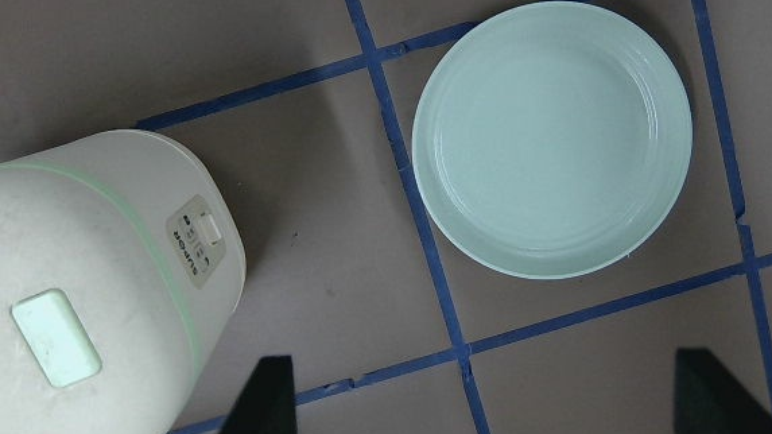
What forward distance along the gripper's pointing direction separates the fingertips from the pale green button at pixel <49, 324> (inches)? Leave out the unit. 5
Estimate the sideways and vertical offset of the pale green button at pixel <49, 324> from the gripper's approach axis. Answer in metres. left 0.19, then down 0.04
